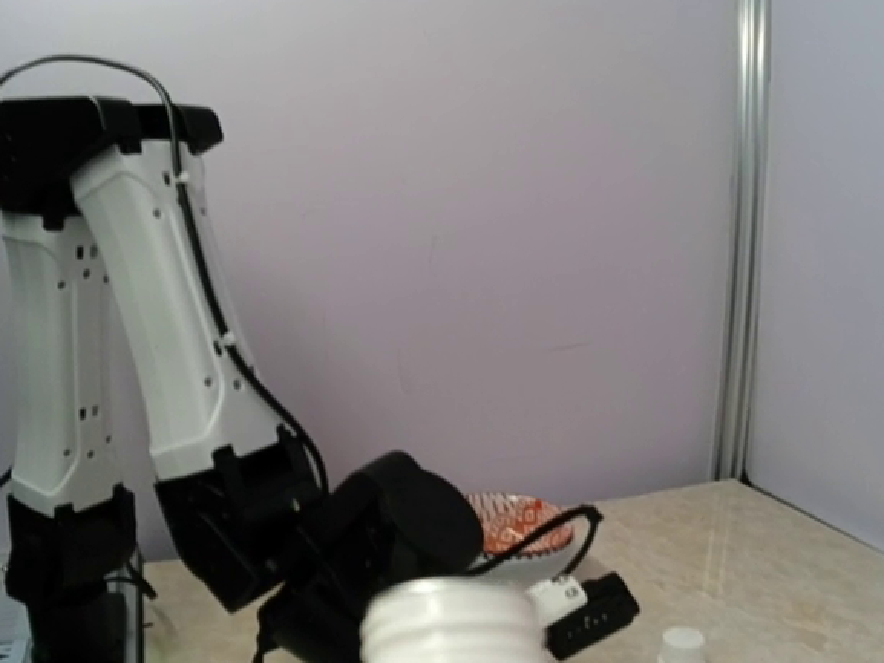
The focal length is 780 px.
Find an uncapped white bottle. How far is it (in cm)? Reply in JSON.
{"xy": [457, 646], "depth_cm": 8.2}
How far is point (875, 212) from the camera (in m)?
0.770
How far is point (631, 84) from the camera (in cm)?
86.5
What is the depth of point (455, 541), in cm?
35.4
